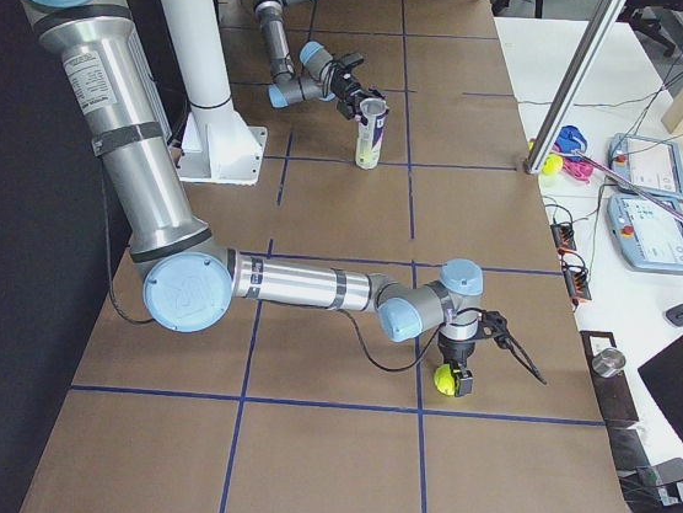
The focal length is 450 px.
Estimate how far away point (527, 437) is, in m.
0.98
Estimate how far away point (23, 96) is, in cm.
90.7
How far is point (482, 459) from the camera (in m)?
0.95
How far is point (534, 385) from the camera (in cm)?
104.3
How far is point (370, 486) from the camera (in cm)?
92.0
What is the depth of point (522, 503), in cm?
90.3
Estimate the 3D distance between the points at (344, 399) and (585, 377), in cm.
56.2
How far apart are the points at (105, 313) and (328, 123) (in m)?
0.95
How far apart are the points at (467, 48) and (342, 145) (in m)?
0.81
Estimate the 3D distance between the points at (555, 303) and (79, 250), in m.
1.24
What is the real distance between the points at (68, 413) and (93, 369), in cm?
10.7
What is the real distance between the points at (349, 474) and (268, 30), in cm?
136.5
